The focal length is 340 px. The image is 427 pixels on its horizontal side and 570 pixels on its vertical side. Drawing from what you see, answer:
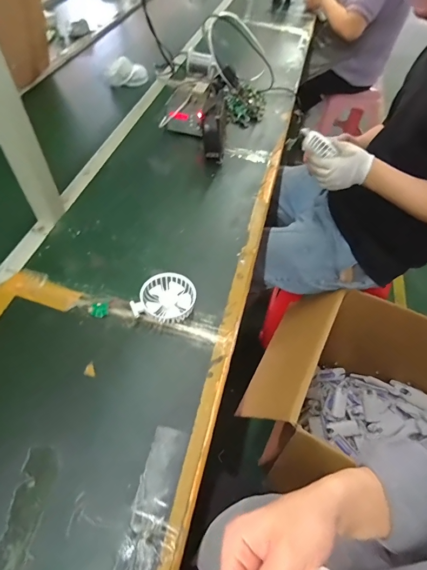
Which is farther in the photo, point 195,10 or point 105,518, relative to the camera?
point 195,10

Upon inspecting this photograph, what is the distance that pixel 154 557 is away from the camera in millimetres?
384

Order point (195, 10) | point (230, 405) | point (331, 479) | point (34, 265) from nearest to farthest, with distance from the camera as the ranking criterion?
point (331, 479) < point (34, 265) < point (230, 405) < point (195, 10)

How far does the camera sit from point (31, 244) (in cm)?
64.6

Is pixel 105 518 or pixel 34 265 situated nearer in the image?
pixel 105 518

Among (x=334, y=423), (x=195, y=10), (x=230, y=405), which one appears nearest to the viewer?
(x=334, y=423)

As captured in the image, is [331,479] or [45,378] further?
[45,378]

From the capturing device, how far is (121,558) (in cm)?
37.9

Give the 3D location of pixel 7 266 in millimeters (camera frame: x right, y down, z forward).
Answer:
(-369, -33, 605)

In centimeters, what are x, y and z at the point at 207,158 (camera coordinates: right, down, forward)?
(-1.5, -30.5, 81.1)

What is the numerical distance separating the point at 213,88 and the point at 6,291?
0.609 m

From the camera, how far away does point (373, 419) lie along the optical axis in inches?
38.86

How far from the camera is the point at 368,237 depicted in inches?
34.06

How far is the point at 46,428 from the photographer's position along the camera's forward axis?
45.7 centimetres

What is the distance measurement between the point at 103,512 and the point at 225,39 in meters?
1.531

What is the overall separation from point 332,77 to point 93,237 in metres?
1.582

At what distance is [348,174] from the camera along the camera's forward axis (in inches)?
27.45

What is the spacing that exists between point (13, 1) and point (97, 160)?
0.514 metres

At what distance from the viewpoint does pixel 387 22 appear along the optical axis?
1.316 meters

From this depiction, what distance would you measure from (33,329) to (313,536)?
0.481 metres

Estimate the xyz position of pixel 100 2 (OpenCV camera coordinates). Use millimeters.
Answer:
(-553, -1379, 1646)

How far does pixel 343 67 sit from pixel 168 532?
186.5 centimetres

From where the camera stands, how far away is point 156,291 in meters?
0.568
